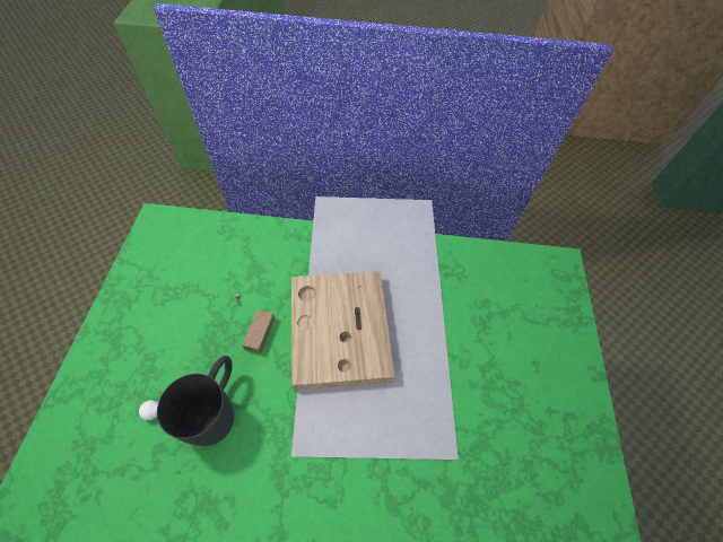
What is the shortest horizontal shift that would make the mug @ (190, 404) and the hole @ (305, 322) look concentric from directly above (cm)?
19
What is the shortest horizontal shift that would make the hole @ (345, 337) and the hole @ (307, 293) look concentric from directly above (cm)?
10
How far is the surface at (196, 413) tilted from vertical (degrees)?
90
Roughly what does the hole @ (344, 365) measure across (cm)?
2
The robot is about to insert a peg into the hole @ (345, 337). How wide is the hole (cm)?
2
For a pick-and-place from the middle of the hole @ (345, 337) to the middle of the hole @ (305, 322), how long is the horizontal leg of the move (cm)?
7
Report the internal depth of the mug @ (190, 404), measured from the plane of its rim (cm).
8
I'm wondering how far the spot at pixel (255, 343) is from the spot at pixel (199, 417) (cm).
12
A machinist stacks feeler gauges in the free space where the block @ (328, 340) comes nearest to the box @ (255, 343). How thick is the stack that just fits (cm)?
3
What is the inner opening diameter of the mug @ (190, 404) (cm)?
8
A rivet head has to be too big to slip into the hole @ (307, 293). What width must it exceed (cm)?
3
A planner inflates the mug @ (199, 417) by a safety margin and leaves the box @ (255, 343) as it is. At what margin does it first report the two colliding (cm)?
4
